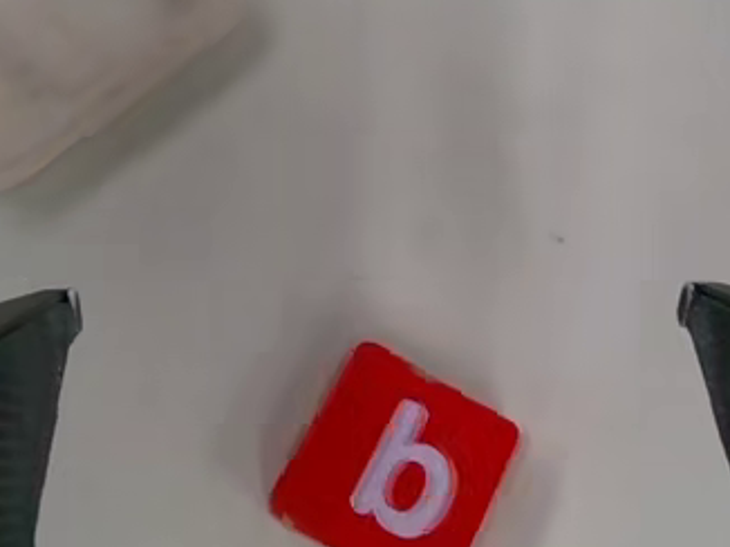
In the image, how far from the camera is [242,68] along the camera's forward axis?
0.184 meters

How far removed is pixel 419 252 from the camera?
6.95 inches

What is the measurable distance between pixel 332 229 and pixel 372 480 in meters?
0.050

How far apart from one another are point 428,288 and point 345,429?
34mm

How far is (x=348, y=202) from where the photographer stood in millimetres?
178

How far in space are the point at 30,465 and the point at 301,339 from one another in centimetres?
8.3

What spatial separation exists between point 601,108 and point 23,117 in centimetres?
12.1

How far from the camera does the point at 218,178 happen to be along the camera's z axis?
0.579ft

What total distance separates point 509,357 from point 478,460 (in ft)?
0.076

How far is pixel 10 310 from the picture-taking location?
3.65 inches

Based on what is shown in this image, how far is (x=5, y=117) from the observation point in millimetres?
174

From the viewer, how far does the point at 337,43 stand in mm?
188

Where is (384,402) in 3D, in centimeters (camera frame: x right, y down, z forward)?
(0.3, 2.3, 15.9)

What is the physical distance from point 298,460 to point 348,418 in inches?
0.45

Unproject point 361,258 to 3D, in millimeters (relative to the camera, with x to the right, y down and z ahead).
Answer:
(-1, -3, 175)

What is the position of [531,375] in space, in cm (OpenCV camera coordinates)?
(3.2, 1.9, 16.9)

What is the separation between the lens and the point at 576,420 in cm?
16.6

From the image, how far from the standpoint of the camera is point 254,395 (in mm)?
161
